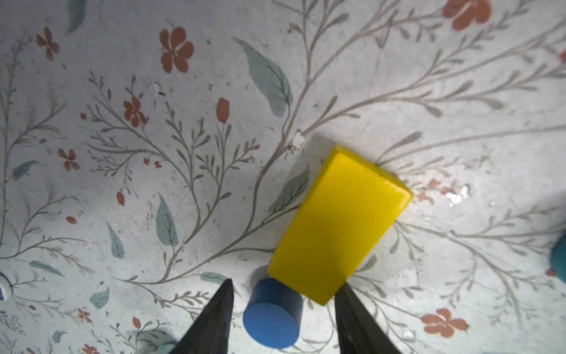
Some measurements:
If I wanted my jaws lined up with the yellow rectangular bar located at (340, 224), how far would I slide sideways? My estimate is 2 cm right.
Along the tool's up/down axis, how far is the short blue cylinder located at (273, 312) from the gripper's pointing line? 1 cm down in the wrist view.
